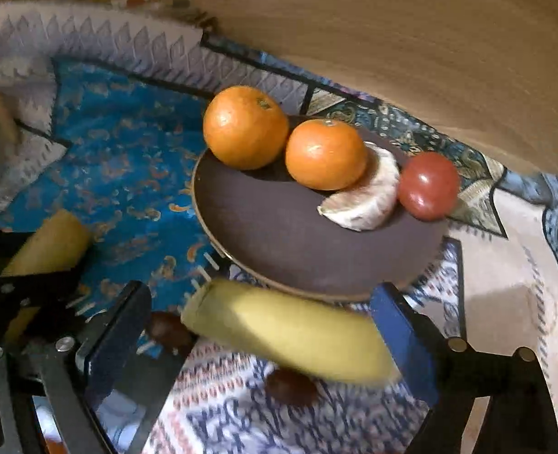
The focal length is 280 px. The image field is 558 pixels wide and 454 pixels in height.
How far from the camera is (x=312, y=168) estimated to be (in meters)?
0.190

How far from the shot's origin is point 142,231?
0.605 ft

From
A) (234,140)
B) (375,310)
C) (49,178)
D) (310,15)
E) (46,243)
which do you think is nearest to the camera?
(375,310)

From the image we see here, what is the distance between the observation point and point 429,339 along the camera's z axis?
0.239ft

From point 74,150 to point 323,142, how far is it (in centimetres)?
24.8

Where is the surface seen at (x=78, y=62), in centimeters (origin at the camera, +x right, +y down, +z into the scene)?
(-17.8, -14.5, 17.2)

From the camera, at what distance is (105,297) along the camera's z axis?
0.149m

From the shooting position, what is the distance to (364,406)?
12.2 centimetres

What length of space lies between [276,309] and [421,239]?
11.8cm

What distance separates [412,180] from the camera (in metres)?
0.178

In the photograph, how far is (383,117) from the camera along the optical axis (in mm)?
271

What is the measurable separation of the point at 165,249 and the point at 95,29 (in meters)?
0.192

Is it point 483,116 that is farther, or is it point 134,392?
point 483,116

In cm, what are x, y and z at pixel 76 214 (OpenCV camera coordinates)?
(-16.4, -0.8, 18.6)

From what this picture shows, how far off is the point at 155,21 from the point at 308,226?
214 mm

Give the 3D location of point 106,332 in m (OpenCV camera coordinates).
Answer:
(-0.051, 0.033, 0.069)

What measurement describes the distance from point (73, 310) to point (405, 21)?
0.359 m

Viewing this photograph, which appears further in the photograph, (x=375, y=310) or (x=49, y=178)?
(x=49, y=178)

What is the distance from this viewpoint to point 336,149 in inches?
7.18

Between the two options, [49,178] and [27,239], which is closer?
[27,239]

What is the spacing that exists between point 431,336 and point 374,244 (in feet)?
0.382

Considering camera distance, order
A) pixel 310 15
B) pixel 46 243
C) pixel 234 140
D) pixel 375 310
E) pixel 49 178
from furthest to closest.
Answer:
pixel 310 15
pixel 49 178
pixel 234 140
pixel 46 243
pixel 375 310

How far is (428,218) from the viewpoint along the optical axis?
18.4 centimetres
